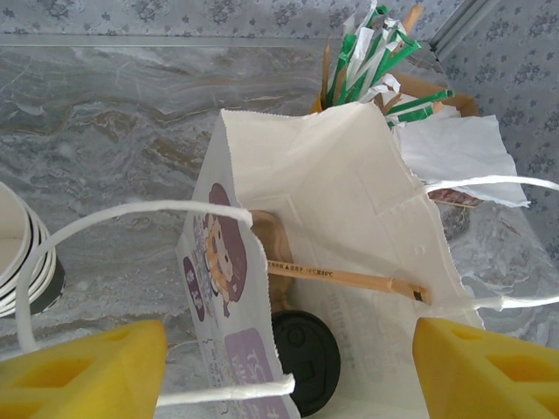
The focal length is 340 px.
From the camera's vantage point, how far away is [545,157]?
2.243 ft

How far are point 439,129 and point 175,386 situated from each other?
0.59 meters

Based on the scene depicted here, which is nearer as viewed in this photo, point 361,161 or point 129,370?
point 129,370

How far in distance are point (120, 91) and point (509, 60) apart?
75.0 cm

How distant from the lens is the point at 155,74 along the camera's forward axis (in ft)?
1.66

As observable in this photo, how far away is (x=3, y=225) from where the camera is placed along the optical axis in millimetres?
279

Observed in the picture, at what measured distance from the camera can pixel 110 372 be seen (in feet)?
0.22

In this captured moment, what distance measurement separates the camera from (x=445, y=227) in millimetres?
580

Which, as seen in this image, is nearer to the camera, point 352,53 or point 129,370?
point 129,370

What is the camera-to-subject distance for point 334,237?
31.4 cm

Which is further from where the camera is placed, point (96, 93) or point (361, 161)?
point (96, 93)

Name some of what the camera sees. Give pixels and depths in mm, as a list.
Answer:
- round black lid (307,360): 292 mm
- paper-wrapped wooden stick (345,278): 261 mm
- white dotted paper bag (349,187): 272 mm

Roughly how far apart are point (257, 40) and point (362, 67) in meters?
0.29

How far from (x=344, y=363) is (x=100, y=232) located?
30.6 cm

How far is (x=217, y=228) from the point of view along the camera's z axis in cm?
21.6

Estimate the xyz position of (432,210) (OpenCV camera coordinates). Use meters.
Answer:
(0.094, 0.000, 0.215)

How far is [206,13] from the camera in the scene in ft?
1.80

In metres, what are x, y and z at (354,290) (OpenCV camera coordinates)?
(0.063, 0.071, 0.305)
